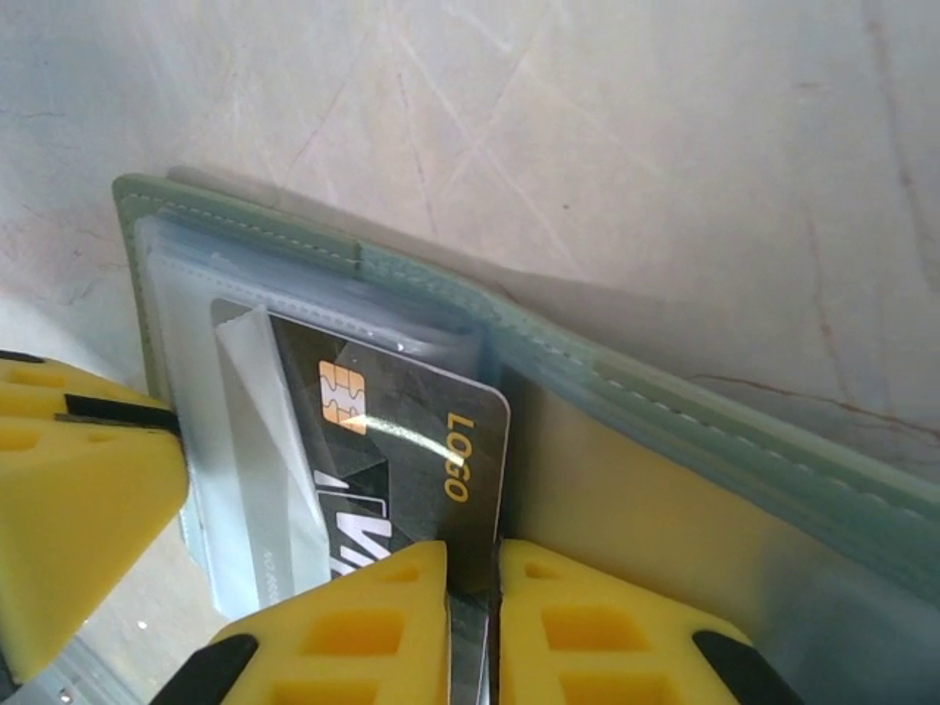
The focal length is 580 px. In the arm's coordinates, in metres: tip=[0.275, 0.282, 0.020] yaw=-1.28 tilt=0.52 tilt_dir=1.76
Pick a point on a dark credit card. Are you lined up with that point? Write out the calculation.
Dark credit card: pixel (404, 442)
Going straight down, the gripper lands at: (472, 572)
Offset right in the image ≈ -0.010 m
Offset up in the image ≈ 0.023 m
Image right, in the arm's axes = (cos(yaw), sin(yaw)) = (cos(-1.28), sin(-1.28)) = (0.287, -0.958)
Image up, in the arm's axes = (-sin(yaw), cos(yaw)) = (0.958, 0.287)
Move = offset right · image right + offset up · image up = -0.010 · (0.287, -0.958) + 0.023 · (0.958, 0.287) = (0.019, 0.016) m
New position = tip + move = (0.275, 0.282) + (0.019, 0.016) = (0.294, 0.298) m
Length of the move = √(0.019² + 0.016²) = 0.025 m
Lined up (within 0.02 m)? 0.025 ≥ 0.02, so no
